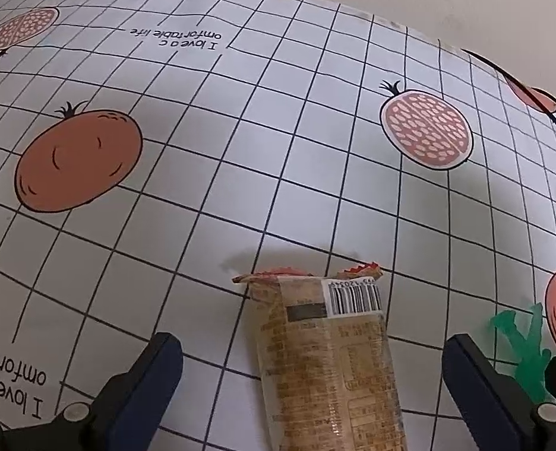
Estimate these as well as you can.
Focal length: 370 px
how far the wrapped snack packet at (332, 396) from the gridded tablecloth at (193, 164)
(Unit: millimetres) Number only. 117
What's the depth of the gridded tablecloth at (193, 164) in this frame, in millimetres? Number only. 166
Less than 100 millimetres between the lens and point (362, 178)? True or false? false
